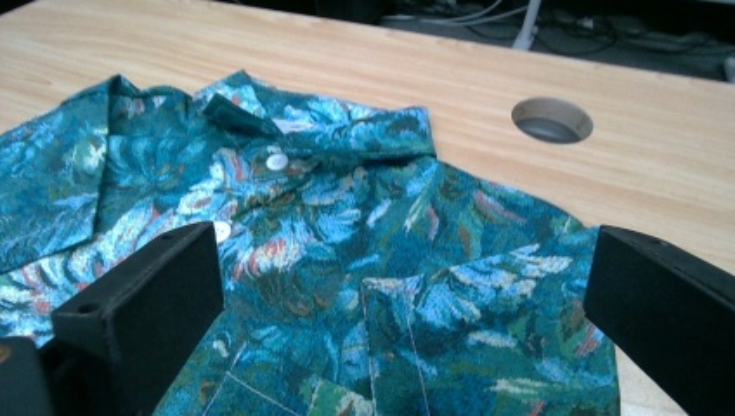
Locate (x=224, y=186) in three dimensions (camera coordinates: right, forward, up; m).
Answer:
(-0.080, 0.211, 0.012)

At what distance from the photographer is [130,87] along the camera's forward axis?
264mm

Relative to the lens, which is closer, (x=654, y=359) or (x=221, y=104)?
(x=654, y=359)

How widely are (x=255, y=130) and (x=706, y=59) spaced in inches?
72.46

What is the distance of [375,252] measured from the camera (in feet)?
0.60

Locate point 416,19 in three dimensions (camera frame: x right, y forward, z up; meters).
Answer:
(0.231, 1.727, 0.865)

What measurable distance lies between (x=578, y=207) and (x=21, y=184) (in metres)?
0.31

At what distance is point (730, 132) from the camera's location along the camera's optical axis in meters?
0.23

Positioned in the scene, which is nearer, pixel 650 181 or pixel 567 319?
pixel 567 319

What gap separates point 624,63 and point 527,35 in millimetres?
371

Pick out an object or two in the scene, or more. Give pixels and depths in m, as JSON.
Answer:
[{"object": "collar", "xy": [330, 125], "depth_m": 0.224}]

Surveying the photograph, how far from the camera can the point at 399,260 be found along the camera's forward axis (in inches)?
7.01

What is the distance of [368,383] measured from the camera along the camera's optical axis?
5.57 inches

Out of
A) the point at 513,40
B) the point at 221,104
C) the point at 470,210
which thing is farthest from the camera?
the point at 513,40

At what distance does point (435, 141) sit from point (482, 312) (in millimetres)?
118

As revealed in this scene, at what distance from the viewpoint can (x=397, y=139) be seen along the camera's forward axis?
21.1 cm

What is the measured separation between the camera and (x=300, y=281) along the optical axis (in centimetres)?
17.3

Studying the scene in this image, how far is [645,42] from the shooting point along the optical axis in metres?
1.50
